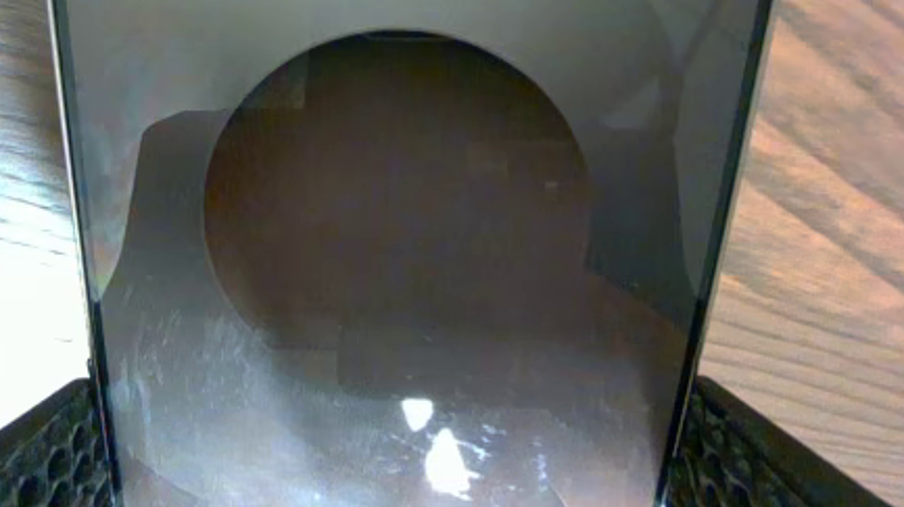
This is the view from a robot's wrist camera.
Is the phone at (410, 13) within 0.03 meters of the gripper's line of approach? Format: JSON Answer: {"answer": false}
